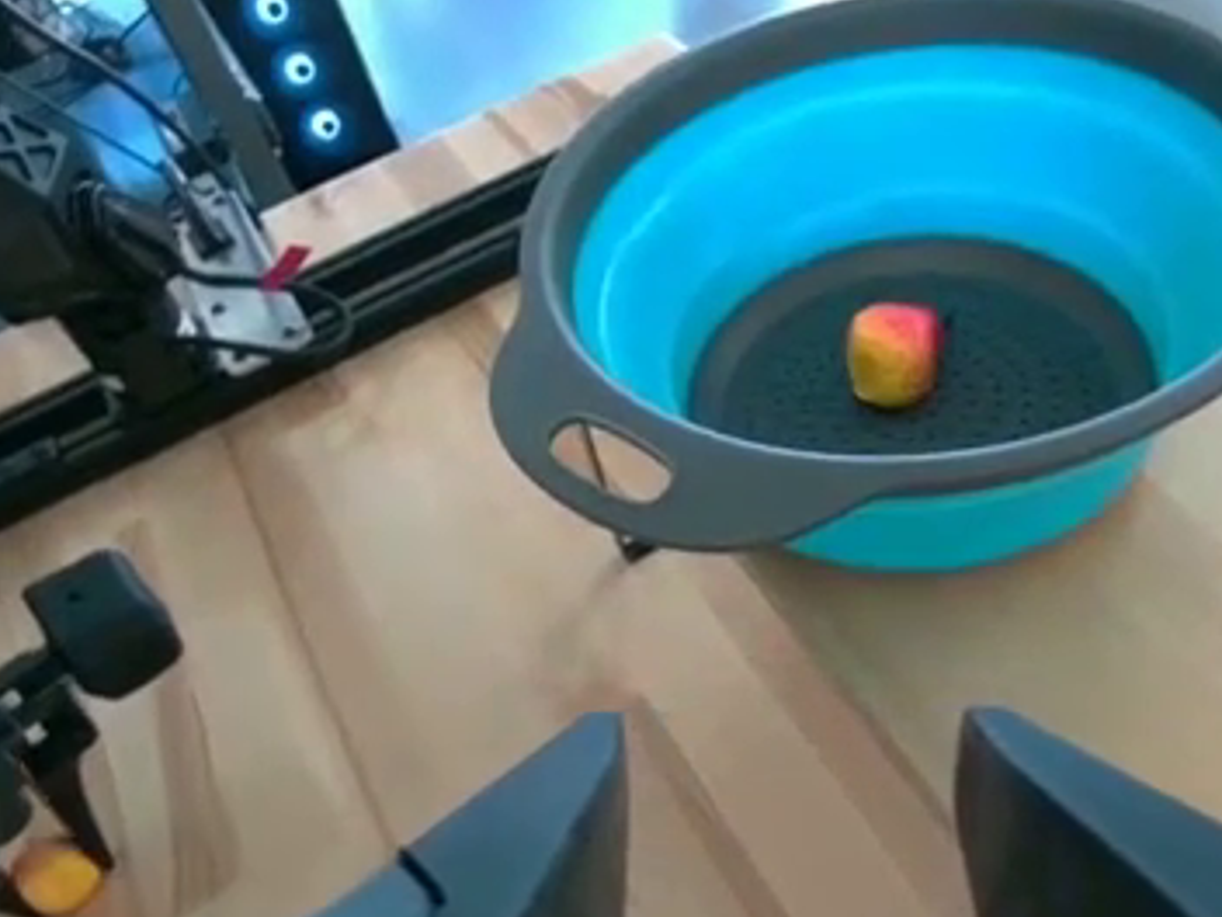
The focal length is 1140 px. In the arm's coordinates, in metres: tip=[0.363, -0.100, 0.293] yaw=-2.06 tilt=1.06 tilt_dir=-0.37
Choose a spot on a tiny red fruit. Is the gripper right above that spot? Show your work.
Tiny red fruit: at (890, 349)
Spot straight below the gripper: below the image
Error right in the image ~ 0.017 m
Error up in the image ~ 0.204 m
Image right, in the arm's axes = (cos(yaw), sin(yaw)) = (cos(-2.06), sin(-2.06)) = (-0.470, -0.883)
Image up, in the arm's axes = (-sin(yaw), cos(yaw)) = (0.883, -0.470)
Move = error right * image right + error up * image up = 0.017 * (-0.470, -0.883) + 0.204 * (0.883, -0.470) = (0.172, -0.111) m
Goal = tip + move = (0.363, -0.100) + (0.172, -0.111) = (0.535, -0.211) m
Length of the move = sqrt(0.172**2 + (-0.111)**2) = 0.205 m
Lined up (within 0.02 m)? 0.205 >= 0.02, so no
